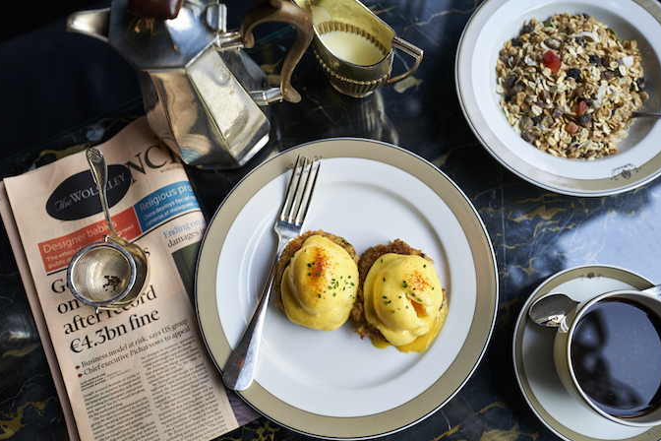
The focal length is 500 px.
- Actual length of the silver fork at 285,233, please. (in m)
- around 0.216 m
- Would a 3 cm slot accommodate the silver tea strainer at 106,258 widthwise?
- nope
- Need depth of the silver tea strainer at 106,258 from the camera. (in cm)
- around 45.0 cm
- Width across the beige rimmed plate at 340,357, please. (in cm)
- around 26.1 cm
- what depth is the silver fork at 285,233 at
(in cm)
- around 44.6 cm
